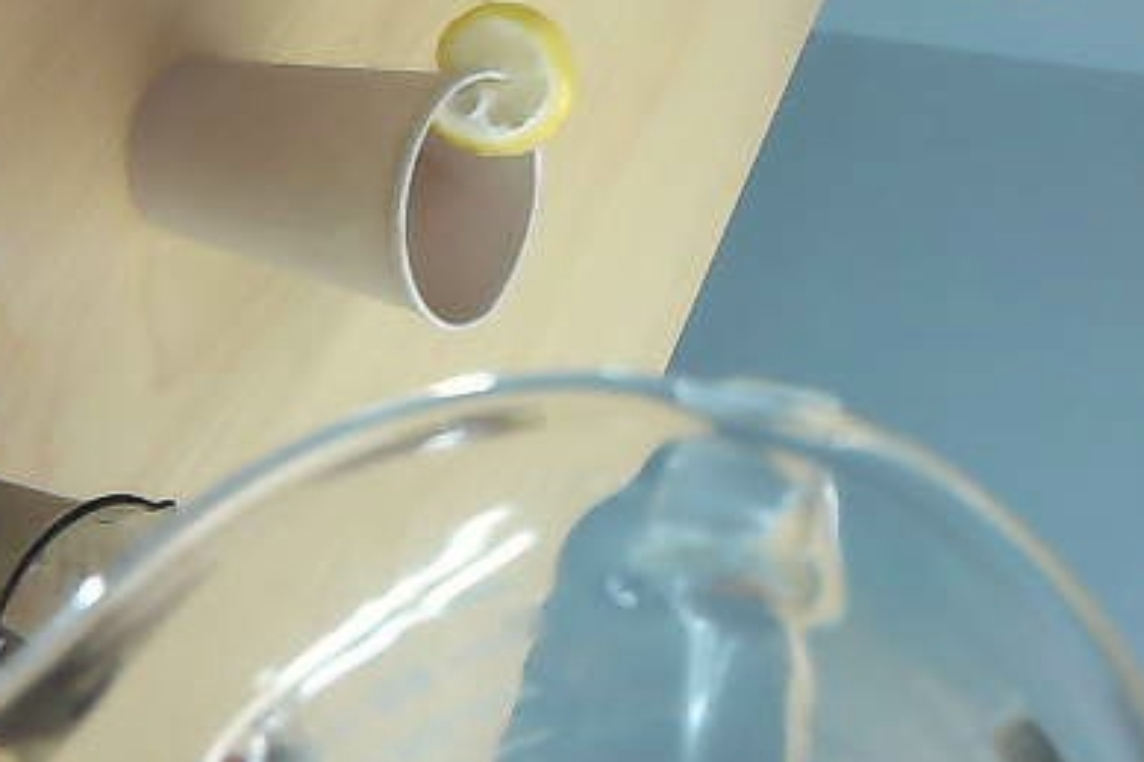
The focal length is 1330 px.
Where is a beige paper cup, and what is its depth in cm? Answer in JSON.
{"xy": [310, 169], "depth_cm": 34.8}
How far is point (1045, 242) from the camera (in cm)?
227.4
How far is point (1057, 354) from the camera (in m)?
2.113
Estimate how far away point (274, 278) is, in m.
0.446
